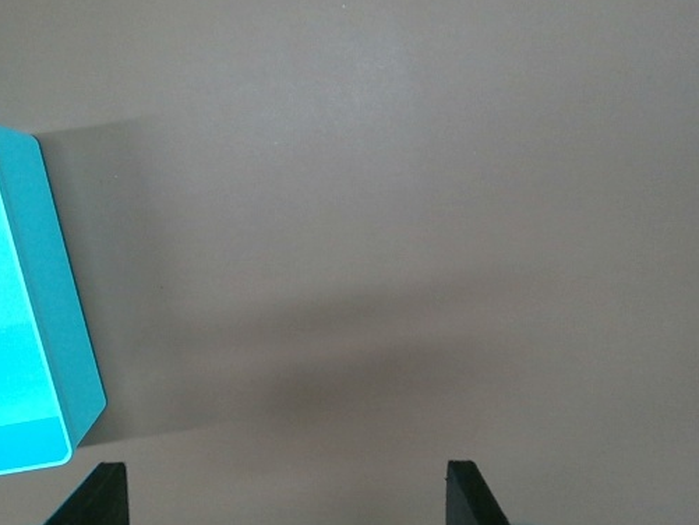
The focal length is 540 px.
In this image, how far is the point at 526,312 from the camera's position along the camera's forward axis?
57.3 cm

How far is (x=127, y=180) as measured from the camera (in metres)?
0.54

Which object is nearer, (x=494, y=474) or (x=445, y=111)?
(x=445, y=111)

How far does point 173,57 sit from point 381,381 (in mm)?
393

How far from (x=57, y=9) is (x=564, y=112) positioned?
0.51 metres

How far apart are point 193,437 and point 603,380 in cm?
45.0

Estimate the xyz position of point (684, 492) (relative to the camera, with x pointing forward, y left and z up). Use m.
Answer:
(0.612, -0.372, -0.255)

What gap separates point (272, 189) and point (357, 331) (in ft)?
0.57

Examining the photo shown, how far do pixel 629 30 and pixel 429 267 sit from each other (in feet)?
0.97

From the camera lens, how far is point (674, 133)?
546mm

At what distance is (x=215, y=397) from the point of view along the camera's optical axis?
1.909ft

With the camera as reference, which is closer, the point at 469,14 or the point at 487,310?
the point at 469,14

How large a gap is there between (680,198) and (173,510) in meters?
0.64

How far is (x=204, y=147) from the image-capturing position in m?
0.54

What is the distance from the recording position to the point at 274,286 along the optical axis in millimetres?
563

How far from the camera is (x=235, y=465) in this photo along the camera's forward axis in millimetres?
596

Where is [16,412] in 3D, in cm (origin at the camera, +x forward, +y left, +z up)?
(57.8, 37.0, -16.7)

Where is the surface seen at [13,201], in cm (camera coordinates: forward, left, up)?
(45.9, 29.6, 5.3)

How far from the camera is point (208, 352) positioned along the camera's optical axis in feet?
1.88

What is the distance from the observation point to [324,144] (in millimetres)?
540

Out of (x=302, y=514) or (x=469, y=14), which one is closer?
(x=469, y=14)
